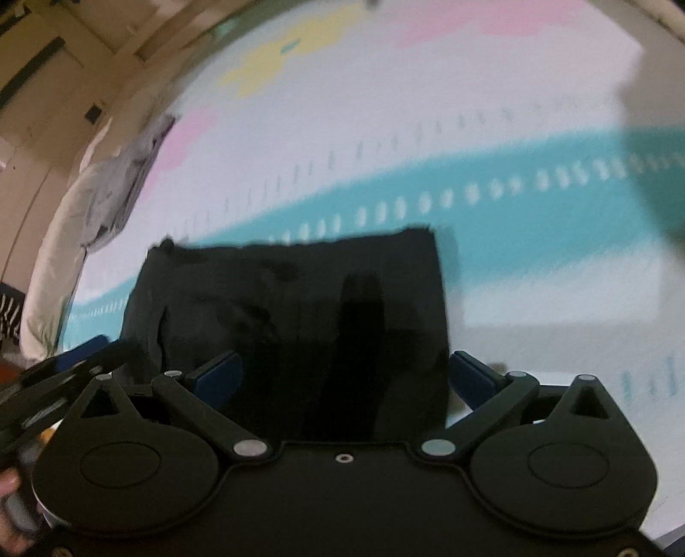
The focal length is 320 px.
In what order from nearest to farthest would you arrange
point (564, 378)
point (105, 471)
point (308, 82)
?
point (105, 471) < point (564, 378) < point (308, 82)

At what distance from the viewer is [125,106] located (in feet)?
2.490

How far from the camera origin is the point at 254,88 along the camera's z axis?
1.447 ft

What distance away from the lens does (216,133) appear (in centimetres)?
43.2

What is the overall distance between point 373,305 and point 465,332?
6.1 cm

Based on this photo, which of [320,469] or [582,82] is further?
[582,82]

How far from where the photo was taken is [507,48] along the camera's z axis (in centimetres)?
25.5

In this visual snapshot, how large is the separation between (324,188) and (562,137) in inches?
8.35

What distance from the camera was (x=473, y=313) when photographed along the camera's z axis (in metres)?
0.176

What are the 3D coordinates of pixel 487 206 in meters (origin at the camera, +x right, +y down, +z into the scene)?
(0.096, -0.056, 0.199)

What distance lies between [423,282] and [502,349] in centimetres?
6.4

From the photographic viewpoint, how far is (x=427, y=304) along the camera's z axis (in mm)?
189

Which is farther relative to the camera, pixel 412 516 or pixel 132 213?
pixel 132 213

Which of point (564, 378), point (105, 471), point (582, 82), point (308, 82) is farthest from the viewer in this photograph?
point (308, 82)

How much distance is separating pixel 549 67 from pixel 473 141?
0.155m

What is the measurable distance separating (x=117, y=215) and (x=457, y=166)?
1.943 ft

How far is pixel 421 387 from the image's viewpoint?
0.167 m

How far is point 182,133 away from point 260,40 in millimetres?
300

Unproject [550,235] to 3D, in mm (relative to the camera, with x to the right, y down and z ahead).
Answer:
(130, -33, 173)

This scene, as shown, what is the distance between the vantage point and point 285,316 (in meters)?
0.231

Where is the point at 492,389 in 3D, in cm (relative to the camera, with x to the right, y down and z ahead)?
(4.8, 3.4, 9.5)

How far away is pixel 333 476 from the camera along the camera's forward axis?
0.168ft
